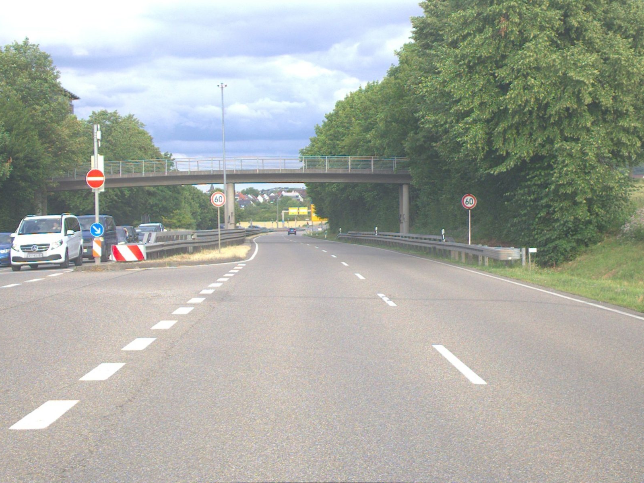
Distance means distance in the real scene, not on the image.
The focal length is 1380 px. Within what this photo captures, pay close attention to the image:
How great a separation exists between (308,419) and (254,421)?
0.44 m

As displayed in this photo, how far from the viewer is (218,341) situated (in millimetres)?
17206

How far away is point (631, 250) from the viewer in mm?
43173

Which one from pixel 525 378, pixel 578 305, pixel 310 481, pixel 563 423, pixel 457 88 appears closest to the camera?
pixel 310 481

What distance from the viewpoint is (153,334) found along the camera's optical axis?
60.4ft

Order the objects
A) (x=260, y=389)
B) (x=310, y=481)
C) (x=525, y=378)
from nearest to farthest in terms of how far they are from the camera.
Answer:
(x=310, y=481) → (x=260, y=389) → (x=525, y=378)

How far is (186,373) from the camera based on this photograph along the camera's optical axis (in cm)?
1382

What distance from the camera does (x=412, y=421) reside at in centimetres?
1058

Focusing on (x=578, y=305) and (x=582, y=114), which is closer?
(x=578, y=305)

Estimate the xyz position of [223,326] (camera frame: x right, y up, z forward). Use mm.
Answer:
(-1425, -1218, 19902)

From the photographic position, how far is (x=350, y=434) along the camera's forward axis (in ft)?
32.3

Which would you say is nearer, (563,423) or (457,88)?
(563,423)

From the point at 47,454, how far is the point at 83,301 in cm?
1765

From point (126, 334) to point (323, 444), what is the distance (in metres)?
9.32

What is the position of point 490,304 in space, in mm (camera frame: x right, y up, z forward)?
(3090, -1147, 25359)

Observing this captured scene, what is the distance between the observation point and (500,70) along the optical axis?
47.5m

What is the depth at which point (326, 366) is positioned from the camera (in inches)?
572

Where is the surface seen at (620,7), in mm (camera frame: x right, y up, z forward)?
(10905, 8503, 50465)

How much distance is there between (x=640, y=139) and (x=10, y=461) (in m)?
39.6

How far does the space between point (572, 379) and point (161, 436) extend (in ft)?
17.2

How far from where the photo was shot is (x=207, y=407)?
11113 mm

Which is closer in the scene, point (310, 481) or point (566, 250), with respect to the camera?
point (310, 481)

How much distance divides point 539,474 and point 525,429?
6.27 feet
